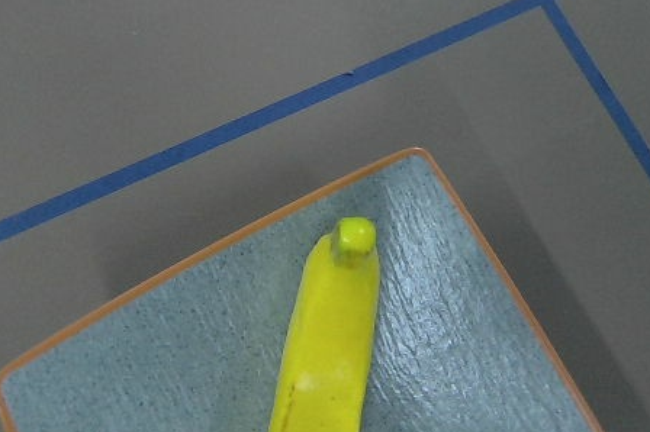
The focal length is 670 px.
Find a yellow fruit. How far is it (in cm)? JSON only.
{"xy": [330, 339], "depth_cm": 26.7}
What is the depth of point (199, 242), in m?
0.35
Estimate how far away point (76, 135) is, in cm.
36.5
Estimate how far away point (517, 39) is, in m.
0.41
